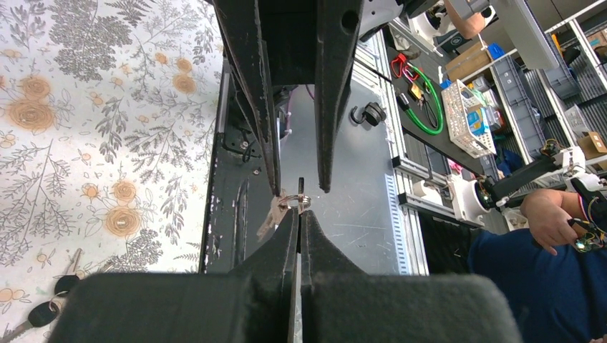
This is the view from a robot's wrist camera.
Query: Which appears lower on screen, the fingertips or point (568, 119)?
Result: The fingertips.
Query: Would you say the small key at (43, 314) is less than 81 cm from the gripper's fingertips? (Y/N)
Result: Y.
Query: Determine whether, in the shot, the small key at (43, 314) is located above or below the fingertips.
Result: Below.
